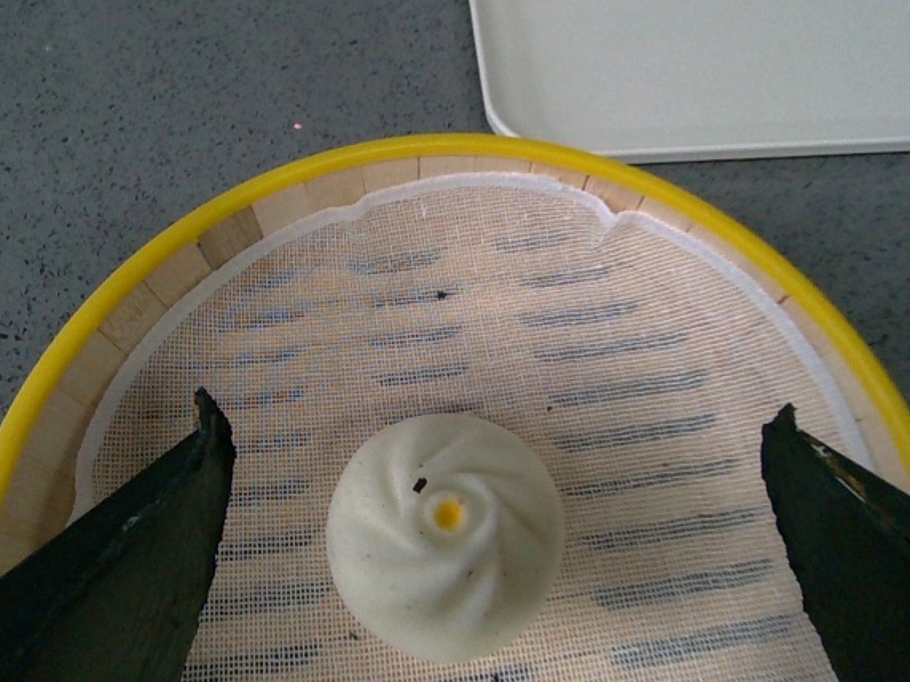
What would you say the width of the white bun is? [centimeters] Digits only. 5.4
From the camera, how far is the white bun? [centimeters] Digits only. 13.6
